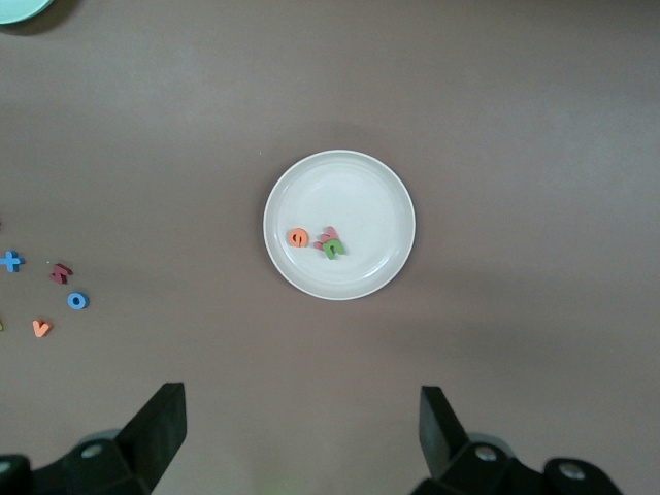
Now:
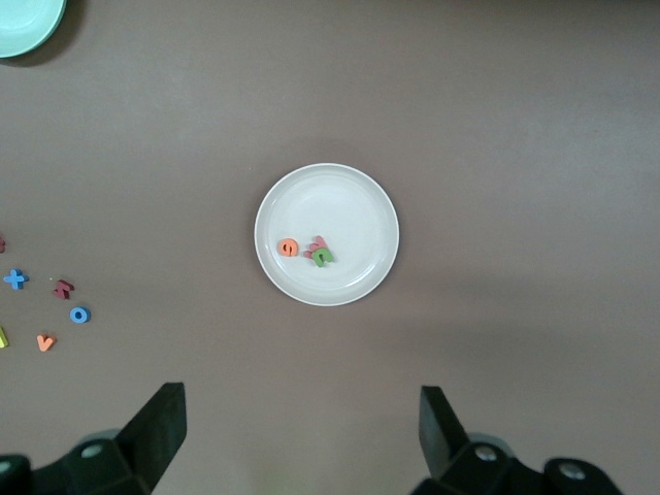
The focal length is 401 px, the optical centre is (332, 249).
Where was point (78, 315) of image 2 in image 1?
[76, 300]
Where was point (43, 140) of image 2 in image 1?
[43, 116]
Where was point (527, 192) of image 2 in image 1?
[550, 188]
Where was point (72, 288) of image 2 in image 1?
[70, 272]
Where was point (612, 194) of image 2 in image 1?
[639, 193]
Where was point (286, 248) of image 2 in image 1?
[295, 238]
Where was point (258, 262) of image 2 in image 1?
[266, 252]
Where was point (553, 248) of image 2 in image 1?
[574, 247]
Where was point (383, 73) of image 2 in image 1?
[405, 56]
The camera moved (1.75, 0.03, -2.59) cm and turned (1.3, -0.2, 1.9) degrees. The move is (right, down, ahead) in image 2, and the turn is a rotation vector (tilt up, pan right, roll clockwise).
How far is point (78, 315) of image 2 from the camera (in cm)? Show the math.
Same point in image 1: (76, 300)
Lens distortion: small
Without the rotation = (76, 300) rotated by (-1.3, 0.2, -1.9) degrees = (79, 318)
Parallax in y = 318 - 315 = 3 px, too small to triangulate
Depth: about 59.8 cm
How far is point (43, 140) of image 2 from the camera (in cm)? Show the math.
Same point in image 1: (43, 116)
Lens distortion: small
Without the rotation = (43, 116) rotated by (-1.3, 0.2, -1.9) degrees = (43, 136)
Parallax in y = 136 - 140 = -4 px, too small to triangulate
Depth: about 55.0 cm
